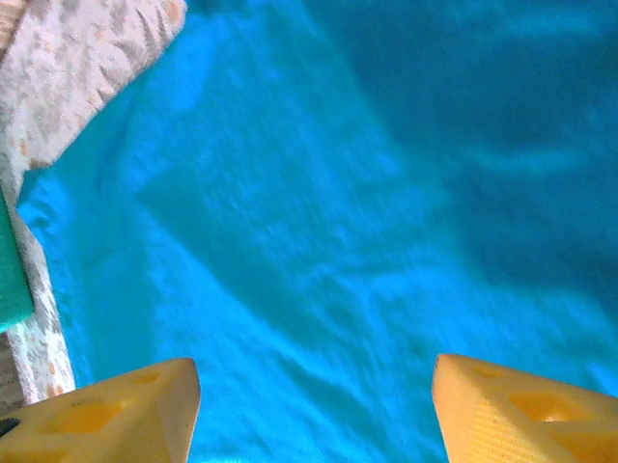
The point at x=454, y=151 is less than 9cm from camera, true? nope
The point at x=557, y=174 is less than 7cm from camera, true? nope
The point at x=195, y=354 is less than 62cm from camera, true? yep
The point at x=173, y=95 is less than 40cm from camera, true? yep
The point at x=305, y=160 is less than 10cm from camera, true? nope
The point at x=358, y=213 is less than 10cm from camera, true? nope
